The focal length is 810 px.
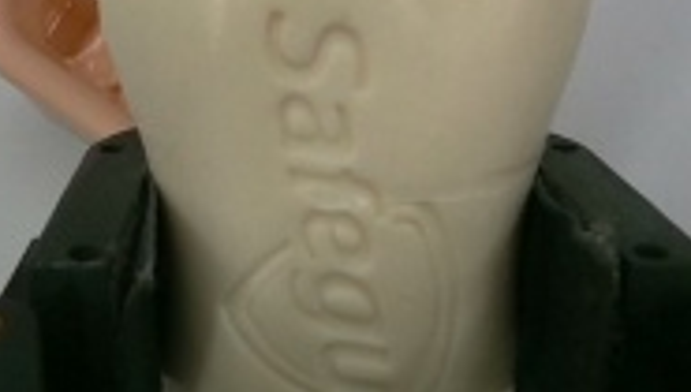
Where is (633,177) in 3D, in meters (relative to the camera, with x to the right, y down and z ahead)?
(0.062, -0.005, 0.185)

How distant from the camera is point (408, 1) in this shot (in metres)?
0.067

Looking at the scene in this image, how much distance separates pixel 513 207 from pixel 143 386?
0.131ft

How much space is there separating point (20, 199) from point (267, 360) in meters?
0.126

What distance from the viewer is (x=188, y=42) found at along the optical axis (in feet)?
0.228

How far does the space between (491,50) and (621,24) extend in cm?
13.2

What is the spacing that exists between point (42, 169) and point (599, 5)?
0.443 ft

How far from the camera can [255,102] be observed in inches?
2.78

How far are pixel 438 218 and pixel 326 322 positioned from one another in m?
0.014

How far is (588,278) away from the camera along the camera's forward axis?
0.077 meters

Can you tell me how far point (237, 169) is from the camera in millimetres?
73

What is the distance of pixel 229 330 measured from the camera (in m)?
0.079

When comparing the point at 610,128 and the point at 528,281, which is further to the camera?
the point at 610,128

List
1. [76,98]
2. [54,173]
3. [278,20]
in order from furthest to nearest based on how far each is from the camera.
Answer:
[54,173]
[76,98]
[278,20]

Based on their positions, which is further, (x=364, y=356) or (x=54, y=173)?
(x=54, y=173)

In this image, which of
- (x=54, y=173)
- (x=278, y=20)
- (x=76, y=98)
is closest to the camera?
(x=278, y=20)

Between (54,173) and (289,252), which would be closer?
(289,252)

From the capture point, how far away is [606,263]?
0.242 feet

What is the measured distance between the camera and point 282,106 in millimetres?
71

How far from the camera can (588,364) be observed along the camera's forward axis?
7.7cm

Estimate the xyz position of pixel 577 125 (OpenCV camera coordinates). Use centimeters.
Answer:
(5.1, -1.6, 18.7)

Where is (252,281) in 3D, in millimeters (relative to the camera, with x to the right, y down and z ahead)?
(-9, 8, 77)
